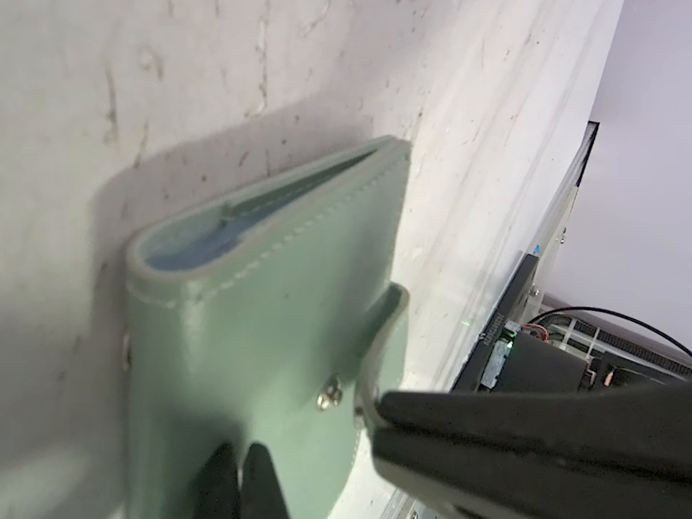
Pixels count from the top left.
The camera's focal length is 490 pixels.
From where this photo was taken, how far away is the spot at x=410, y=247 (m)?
0.172 m.
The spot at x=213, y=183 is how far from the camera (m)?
0.069 m.
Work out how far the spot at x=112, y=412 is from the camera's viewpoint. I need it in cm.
6.8 cm.
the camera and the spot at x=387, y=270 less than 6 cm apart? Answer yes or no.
No.
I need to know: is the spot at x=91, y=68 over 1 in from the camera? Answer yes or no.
Yes.
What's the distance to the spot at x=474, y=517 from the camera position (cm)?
11.1 cm.
